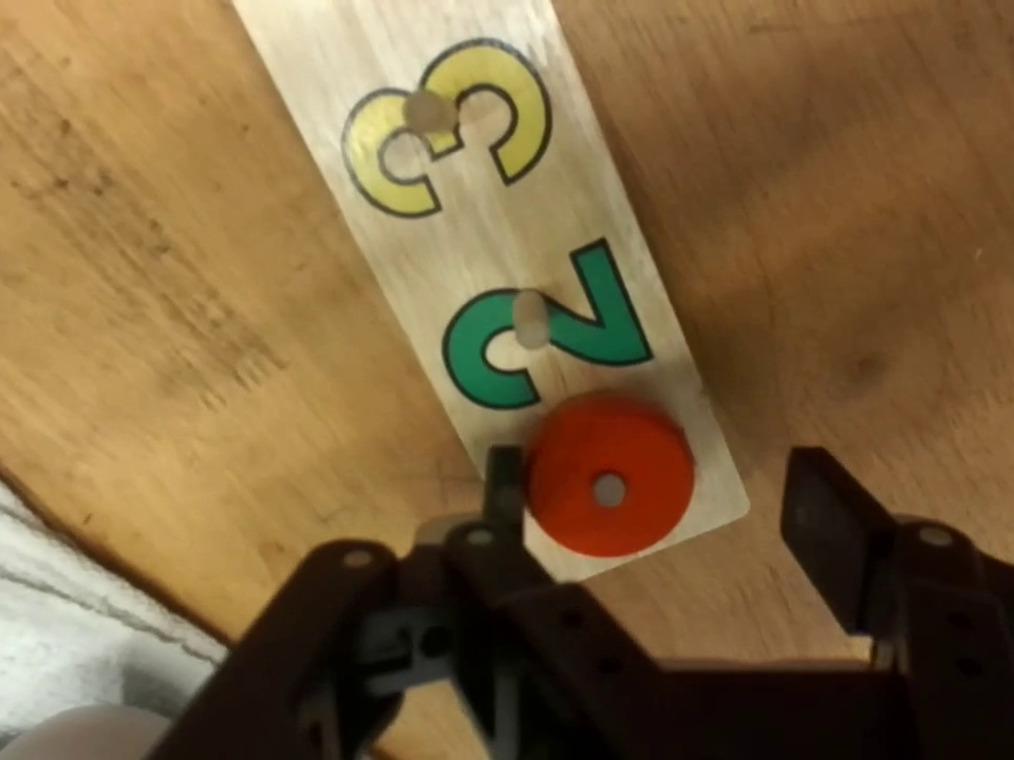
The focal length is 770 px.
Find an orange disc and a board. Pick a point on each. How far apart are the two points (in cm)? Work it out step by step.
Orange disc: pixel (611, 457), depth ≈ 16.0 cm
Board: pixel (484, 198), depth ≈ 16.4 cm
Difference across the image ≈ 6.0 cm
Depth difference = 16.4 - 16.0 = 0.4 cm
Straight-line distance = sqrt(difference across the image^2 + depth difference^2) = sqrt(6.0^2 + 0.4^2) = 6.0 cm
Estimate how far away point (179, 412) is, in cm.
18.1
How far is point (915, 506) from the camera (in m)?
0.190
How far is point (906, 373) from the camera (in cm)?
17.9
